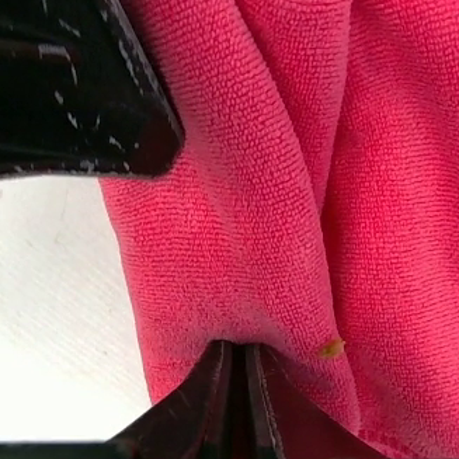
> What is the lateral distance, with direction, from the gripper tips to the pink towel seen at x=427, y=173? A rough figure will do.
4 cm to the right
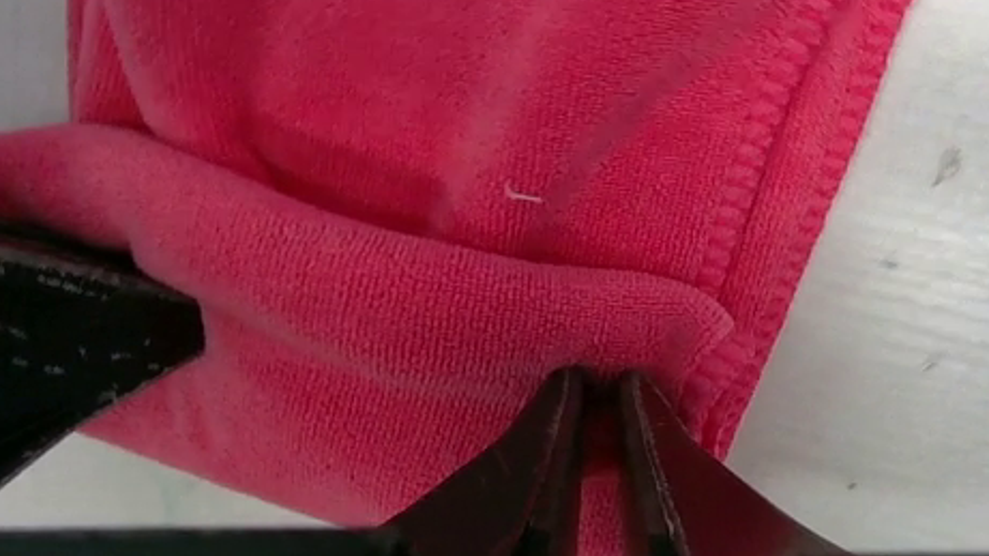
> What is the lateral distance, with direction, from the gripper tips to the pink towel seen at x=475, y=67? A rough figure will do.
2 cm to the left
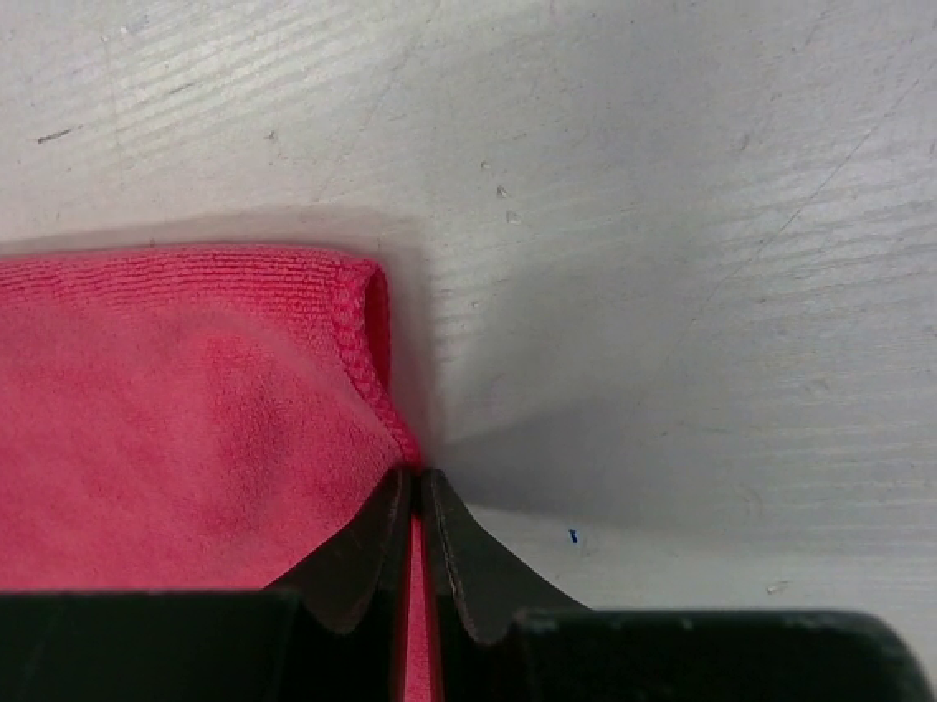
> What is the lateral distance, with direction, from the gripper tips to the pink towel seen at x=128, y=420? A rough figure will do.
7 cm to the left
